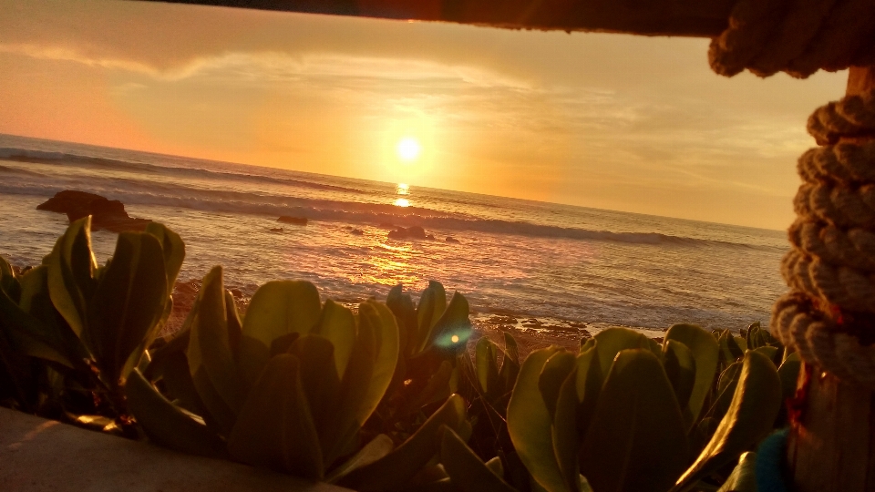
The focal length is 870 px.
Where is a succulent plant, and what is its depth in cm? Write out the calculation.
Pixel: (281, 382)
Endpoints: (130, 379), (461, 406)
Size in pixels = √((461 − 130)² + (406 − 379)²) = 332 px
Real size ≈ 25.3 cm
Depth = focal length × real size ÷ size in pixels = 870 × 25.3 ÷ 332 = 66.3 cm
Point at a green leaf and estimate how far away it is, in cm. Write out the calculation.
Pixel: (214, 353)
Endpoints: (207, 275), (225, 430)
Size in pixels = √((225 − 207)² + (430 − 275)²) = 156 px
Real size ≈ 11.9 cm
Depth = focal length × real size ÷ size in pixels = 870 × 11.9 ÷ 156 = 66.4 cm
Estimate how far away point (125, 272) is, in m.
0.69
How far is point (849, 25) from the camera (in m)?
0.59
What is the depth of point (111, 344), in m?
0.70
